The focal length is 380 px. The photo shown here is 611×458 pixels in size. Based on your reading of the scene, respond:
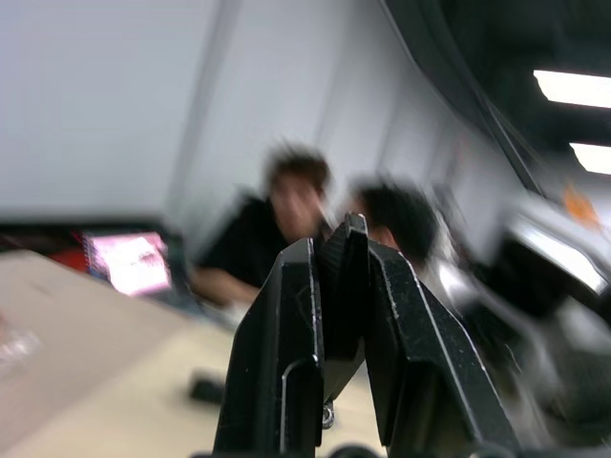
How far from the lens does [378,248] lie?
84 mm

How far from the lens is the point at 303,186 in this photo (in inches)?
40.03

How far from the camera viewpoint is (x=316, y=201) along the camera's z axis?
103.0 cm

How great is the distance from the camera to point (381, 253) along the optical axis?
3.25 inches

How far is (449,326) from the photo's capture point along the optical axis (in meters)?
0.07

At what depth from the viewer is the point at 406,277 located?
0.248 ft

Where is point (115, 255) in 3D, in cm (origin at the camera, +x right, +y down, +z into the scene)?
(-45.6, 7.2, 90.8)

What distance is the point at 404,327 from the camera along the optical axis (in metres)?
0.06

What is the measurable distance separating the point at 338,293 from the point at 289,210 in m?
0.94

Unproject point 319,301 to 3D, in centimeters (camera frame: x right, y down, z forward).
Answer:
(0.3, 1.4, 6.9)

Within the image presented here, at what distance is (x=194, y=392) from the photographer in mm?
477

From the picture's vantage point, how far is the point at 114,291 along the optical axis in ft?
2.48

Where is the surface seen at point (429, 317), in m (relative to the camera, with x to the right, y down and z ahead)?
(0.022, 0.016, 0.066)
